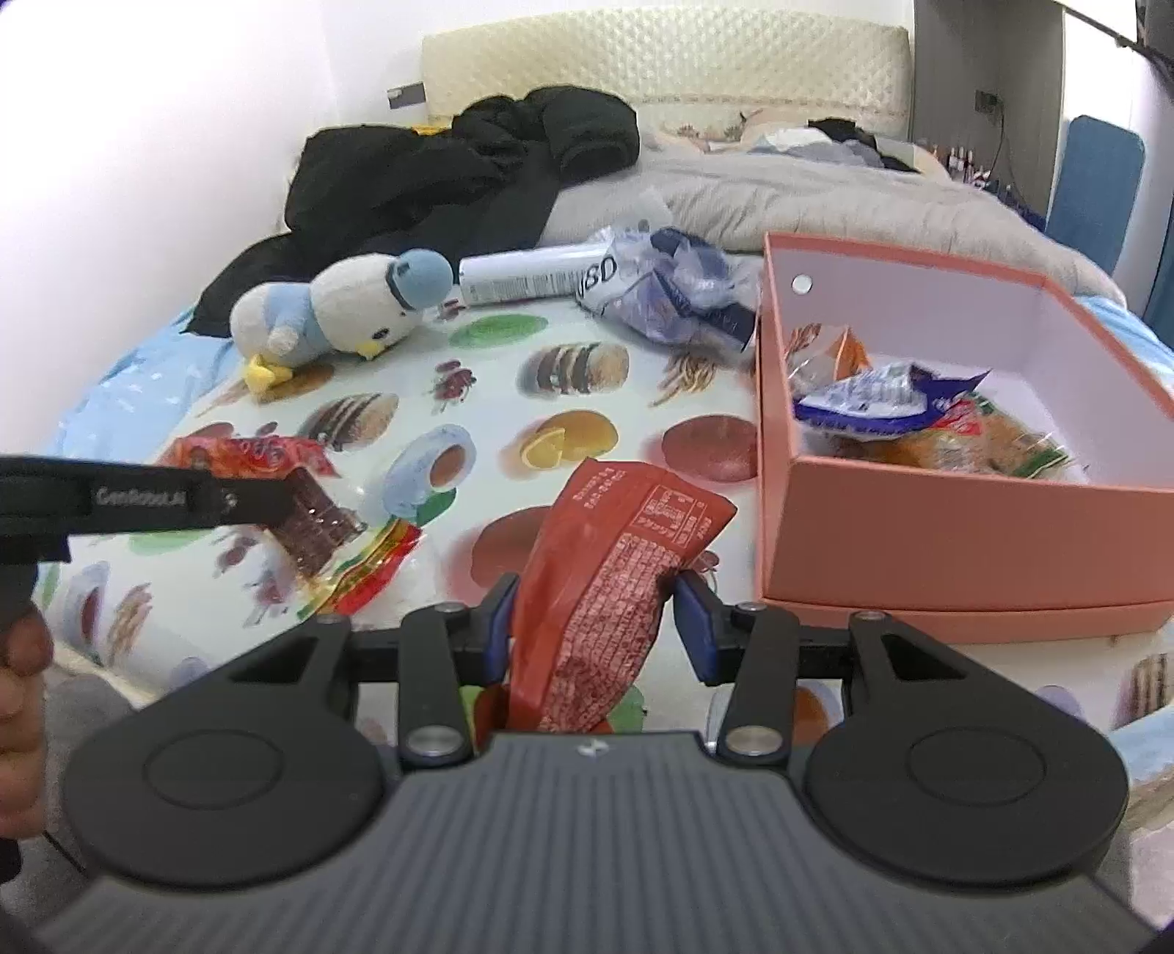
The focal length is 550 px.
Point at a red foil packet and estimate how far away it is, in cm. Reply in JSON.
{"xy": [621, 528], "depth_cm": 13.7}
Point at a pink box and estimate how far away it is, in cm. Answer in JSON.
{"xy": [976, 558], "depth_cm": 19.8}
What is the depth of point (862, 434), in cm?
28.6
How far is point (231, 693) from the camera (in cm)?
5.6
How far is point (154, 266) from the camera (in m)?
1.063
